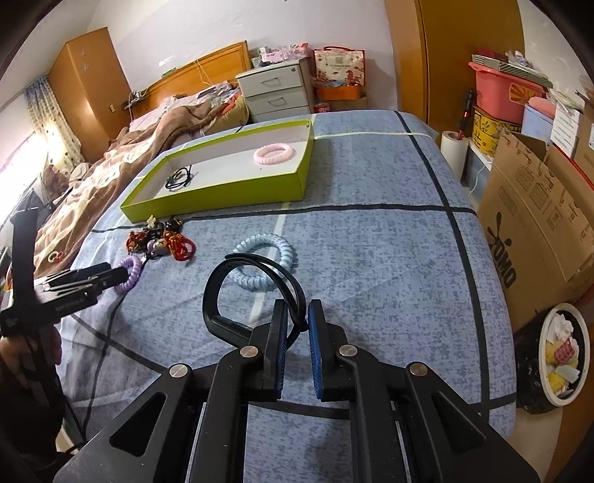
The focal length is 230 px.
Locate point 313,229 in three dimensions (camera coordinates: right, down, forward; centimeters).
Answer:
(1.5, -1.7, 19.2)

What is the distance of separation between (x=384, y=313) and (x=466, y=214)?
0.13 meters

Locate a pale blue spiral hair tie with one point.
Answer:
(285, 254)

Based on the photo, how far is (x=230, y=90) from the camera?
132.1 centimetres

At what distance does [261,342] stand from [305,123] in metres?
0.30

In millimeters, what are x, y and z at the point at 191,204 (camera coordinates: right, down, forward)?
(-120, -52, 240)

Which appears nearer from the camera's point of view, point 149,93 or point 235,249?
point 235,249

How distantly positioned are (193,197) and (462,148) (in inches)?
41.57

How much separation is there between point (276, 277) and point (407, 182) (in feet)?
0.56

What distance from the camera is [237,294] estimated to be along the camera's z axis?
16.7 centimetres

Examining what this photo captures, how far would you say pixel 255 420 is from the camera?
106 millimetres

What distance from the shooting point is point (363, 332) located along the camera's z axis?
0.13m

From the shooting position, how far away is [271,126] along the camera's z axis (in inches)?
11.89

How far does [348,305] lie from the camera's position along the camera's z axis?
142 millimetres

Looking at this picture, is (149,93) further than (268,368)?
Yes

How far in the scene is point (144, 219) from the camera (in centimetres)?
27.5

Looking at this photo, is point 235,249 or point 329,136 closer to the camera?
point 235,249

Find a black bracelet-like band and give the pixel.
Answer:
(238, 286)

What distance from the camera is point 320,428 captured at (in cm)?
9.7
